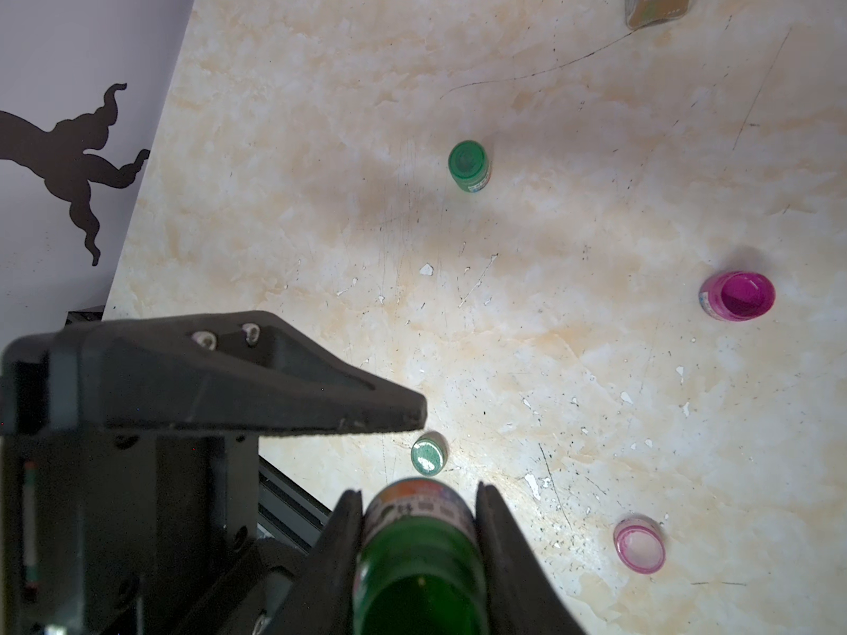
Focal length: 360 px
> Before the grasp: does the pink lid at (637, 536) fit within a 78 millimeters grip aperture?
Yes.
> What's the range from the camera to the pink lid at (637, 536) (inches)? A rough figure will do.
11 inches.
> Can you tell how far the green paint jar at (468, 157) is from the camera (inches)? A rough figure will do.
12 inches.
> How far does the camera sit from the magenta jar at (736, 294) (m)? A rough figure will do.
0.25 meters.
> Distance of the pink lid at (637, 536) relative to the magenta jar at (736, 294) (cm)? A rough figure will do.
19 centimeters.
